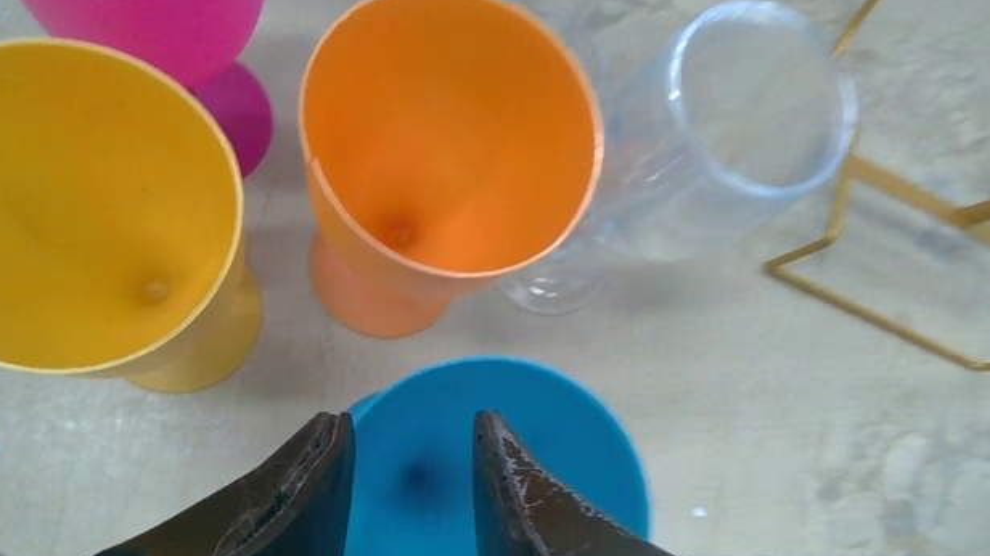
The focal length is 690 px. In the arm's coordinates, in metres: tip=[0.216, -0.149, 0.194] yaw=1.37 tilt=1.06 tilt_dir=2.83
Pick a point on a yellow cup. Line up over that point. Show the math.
Yellow cup: at (52, 187)
Going straight down, the gripper lands at: (392, 432)
Offset right in the picture ≈ -0.103 m
Offset up in the picture ≈ 0.075 m
Picture right, in the arm's axes = (cos(yaw), sin(yaw)) = (cos(1.37), sin(1.37)) = (0.199, 0.980)
Picture up, in the arm's axes = (-sin(yaw), cos(yaw)) = (-0.980, 0.199)
Move = offset right × picture right + offset up × picture up = -0.103 × (0.199, 0.980) + 0.075 × (-0.980, 0.199) = (-0.094, -0.086) m
Goal = tip + move = (0.216, -0.149) + (-0.094, -0.086) = (0.122, -0.235) m
Distance to move = √((-0.094)² + (-0.086)²) = 0.127 m
Lined up before the move (within 0.02 m)? 0.127 ≥ 0.02, so no
